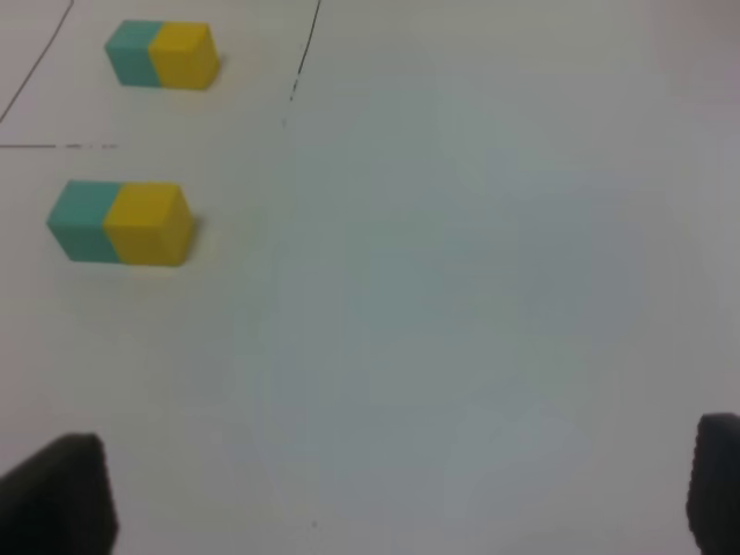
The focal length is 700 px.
How far the fingers are from the teal cube at 78,214, in millimetres?
Answer: 391 mm.
Is the yellow cube at 150,224 positioned to the left or right of the gripper in this frame?
Answer: Left.
The yellow cube at 150,224: how far in front of the fingers, along the direction the hand points, in millimetres?
Answer: 326 mm.
